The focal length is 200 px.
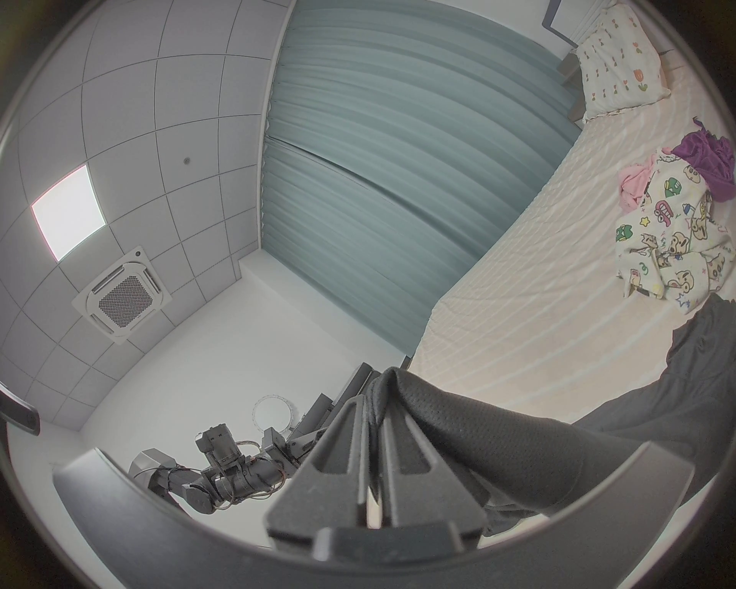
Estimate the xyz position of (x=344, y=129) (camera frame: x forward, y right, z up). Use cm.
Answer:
(138.1, -19.2, 139.6)

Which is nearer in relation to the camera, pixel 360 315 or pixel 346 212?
pixel 346 212

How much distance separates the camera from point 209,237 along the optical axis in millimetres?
1997

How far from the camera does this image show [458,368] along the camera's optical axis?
2.204 feet

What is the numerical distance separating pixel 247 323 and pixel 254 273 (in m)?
0.744

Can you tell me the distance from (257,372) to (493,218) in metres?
3.013

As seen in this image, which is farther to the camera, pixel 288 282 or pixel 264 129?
pixel 288 282

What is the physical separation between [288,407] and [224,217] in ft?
8.114

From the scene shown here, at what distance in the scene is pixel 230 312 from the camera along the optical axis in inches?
102.62

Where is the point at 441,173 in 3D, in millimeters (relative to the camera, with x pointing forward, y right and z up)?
(1276, 544, 892)

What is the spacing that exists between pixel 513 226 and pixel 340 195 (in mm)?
1498

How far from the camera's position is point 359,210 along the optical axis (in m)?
1.808

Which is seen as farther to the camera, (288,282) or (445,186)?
(288,282)

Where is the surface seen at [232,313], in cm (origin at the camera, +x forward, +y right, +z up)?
(260.7, -200.1, -27.6)

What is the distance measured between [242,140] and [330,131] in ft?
3.397

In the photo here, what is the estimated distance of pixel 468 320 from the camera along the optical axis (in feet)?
2.812

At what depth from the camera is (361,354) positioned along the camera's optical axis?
2.552m

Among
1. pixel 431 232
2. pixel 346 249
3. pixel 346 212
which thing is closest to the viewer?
pixel 431 232

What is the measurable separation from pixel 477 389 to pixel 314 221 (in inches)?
86.16

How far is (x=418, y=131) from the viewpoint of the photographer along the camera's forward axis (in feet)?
3.816

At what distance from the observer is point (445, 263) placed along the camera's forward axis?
5.533ft

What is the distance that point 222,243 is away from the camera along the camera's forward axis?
2250 millimetres

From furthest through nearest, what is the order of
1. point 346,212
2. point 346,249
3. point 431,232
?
point 346,249 > point 346,212 > point 431,232
